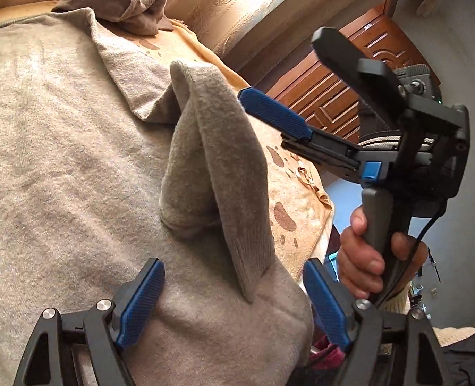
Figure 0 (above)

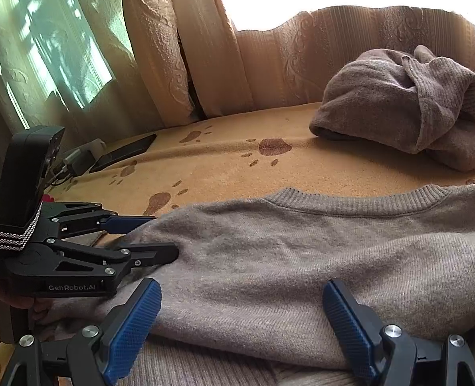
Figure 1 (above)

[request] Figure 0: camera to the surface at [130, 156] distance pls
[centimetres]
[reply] 14.1 centimetres
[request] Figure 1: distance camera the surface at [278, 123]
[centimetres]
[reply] 35.0 centimetres
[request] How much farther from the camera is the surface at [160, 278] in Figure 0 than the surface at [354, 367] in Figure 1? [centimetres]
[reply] 4.0 centimetres
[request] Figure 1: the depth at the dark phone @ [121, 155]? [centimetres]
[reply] 47.6 centimetres
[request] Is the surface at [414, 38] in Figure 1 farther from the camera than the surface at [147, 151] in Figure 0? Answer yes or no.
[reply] yes
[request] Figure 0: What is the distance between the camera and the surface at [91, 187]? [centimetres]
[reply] 10.8 centimetres
